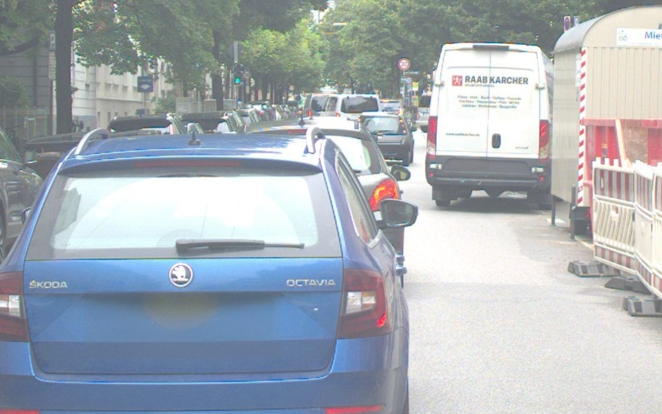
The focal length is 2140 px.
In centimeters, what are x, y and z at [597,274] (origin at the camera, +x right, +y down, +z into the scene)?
(255, 64, 2059)

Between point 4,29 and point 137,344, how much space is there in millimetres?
48835

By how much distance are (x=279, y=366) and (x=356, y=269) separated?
1.48ft

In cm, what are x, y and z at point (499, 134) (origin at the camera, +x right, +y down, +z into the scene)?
(265, -114, 3372)

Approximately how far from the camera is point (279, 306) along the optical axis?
25.8 ft

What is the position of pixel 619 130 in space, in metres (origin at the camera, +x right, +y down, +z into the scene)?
(3.15, -0.83, 23.34)

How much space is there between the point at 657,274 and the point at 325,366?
11.5 meters

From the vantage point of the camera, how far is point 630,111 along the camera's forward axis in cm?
2620

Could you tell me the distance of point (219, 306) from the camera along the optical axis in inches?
307

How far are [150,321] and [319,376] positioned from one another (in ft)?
2.15

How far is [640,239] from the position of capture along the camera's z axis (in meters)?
19.7

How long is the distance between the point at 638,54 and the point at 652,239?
7.55 m

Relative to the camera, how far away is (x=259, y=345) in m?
7.89

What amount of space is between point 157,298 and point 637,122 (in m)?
14.3

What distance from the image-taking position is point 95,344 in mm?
7859

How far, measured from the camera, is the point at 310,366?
7.86 m

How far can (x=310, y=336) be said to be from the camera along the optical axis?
790cm

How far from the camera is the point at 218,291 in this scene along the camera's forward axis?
7827mm
